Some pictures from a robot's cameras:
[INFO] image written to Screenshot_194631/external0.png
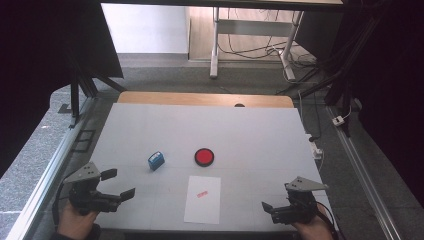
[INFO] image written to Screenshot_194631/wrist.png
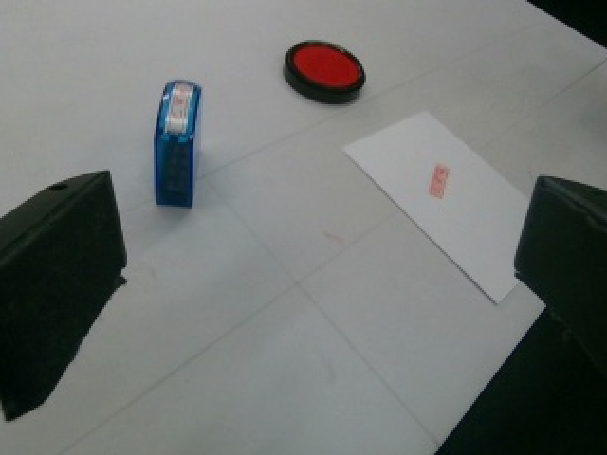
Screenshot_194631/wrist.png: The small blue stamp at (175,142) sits 0.204 m from the camera.
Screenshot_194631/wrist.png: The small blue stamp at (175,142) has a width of 0.018 m.
